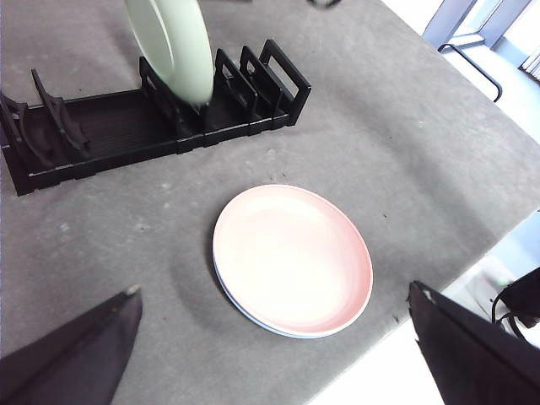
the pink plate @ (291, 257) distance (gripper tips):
37 cm.
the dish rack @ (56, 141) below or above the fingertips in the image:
Above.
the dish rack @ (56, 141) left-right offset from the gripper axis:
27 cm to the left.
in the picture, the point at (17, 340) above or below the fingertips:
Below.
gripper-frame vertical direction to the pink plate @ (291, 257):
Down.
